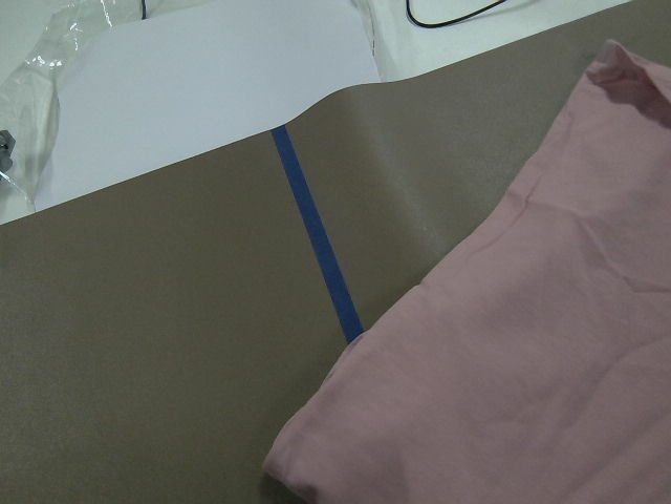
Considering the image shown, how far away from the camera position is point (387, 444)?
0.733 ft

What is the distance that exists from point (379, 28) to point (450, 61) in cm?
8.9

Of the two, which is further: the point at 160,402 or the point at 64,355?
the point at 64,355

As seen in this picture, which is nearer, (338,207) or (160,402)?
(160,402)

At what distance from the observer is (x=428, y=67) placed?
48.1 centimetres

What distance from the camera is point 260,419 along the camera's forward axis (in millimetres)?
238

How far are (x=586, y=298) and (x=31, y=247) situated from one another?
326 millimetres

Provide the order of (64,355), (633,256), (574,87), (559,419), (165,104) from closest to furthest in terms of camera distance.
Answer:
(559,419), (633,256), (64,355), (574,87), (165,104)

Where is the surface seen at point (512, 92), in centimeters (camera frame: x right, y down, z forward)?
(11.2, -10.3, 31.1)

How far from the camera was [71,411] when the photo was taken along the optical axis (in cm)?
25.4

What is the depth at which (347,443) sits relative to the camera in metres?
0.226

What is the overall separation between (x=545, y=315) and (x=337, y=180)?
14.0 cm

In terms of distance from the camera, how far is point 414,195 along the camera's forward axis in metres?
0.285

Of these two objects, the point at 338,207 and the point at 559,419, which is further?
the point at 338,207

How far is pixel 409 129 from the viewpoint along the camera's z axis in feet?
1.012

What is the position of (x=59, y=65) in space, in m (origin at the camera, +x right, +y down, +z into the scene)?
(-0.314, -0.215, 0.552)

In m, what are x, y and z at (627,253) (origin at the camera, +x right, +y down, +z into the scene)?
(0.149, -0.001, 0.249)

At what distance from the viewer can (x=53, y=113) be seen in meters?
0.514

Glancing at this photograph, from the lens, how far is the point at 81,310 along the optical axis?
28.2cm

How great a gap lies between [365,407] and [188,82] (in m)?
0.406

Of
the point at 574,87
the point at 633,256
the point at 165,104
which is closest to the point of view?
the point at 633,256

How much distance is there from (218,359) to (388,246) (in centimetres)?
11.0
